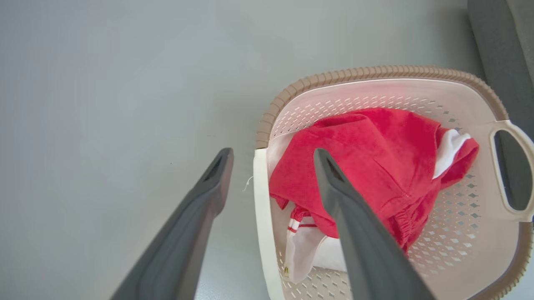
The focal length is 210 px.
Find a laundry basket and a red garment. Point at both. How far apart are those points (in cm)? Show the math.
Laundry basket: pixel (469, 251), depth ≈ 21.9 cm
Red garment: pixel (381, 142), depth ≈ 22.3 cm
Difference in the image plane ≈ 16.3 cm
Depth difference = 22.3 − 21.9 = 0.4 cm
Total distance = √(difference in the image plane² + depth difference²) = √(16.3² + 0.4²) = 16.3 cm
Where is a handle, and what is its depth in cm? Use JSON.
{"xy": [384, 278], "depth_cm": 5.3}
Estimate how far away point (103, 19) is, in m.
0.283
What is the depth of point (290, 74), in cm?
33.6
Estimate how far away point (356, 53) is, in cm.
37.2
